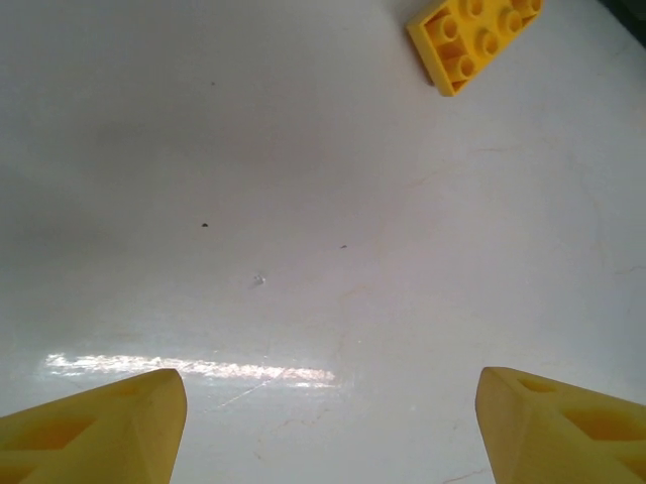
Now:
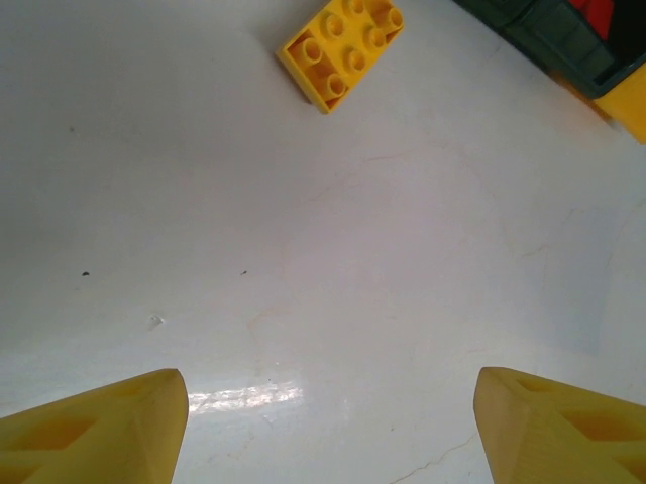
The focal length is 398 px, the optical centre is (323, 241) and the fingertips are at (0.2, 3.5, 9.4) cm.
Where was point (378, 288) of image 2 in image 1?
[463, 285]
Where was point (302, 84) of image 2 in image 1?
[429, 63]
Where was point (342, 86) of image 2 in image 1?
[472, 68]
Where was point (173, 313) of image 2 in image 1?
[274, 276]
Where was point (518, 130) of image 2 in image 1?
[633, 138]
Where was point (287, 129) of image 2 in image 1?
[405, 108]
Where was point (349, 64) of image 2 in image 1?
[482, 46]
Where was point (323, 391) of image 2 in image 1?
[396, 377]
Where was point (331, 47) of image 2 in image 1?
[466, 27]
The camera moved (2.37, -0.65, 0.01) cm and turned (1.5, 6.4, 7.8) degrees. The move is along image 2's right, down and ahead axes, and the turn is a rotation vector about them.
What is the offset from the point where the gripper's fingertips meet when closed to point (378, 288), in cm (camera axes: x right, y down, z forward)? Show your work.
Same point in image 1: (463, 285)
Lens distortion: small
Without the rotation = (463, 285) rotated by (-1.5, -6.4, -7.8) degrees = (420, 278)
Parallax in x = 420 − 378 = 42 px
Pixels from centre = 420 − 323 = 97 px
Depth = (focal length × move right − pixels from centre × move ahead) / parallax = (398 × 2.37 − 97 × 0.01) / 42 = (943.26 − 0.97) / 42 = 942.29 / 42 = 22.4 cm
Right of the camera = (x − centre x) × depth / focal length = (378 − 323) × 22.4 / 398 = 3.1 cm
Down from the camera = (y − centre y) × depth / focal length = (288 − 241) × 22.4 / 398 = 2.6 cm
Offset = (right, down, depth) − fingertips = (3.1, 2.6, 22.4) − (0.2, 3.5, 9.4) = (2.9, -0.9, 13.0) cm
Would closing now pinch that exact spot? no
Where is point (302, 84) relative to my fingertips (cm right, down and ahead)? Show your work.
Same point in image 1: (429, 63)
Lens distortion: small
Without the rotation = (429, 63) rotated by (-1.5, -6.4, -7.8) degrees = (358, 69)
Parallax in x = 358 − 302 = 56 px
Pixels from centre = 358 − 323 = 35 px
Depth = (focal length × move right − pixels from centre × move ahead) / parallax = (398 × 2.37 − 35 × 0.01) / 56 = (943.26 − 0.35) / 56 = 942.91 / 56 = 16.8 cm
Right of the camera = (x − centre x) × depth / focal length = (302 − 323) × 16.8 / 398 = -0.9 cm
Down from the camera = (y − centre y) × depth / focal length = (84 − 241) × 16.8 / 398 = -6.6 cm
Offset = (right, down, depth) − fingertips = (-0.9, -6.6, 16.8) − (0.2, 3.5, 9.4) = (-1.1, -10.1, 7.4) cm
Would closing now pinch that exact spot? no
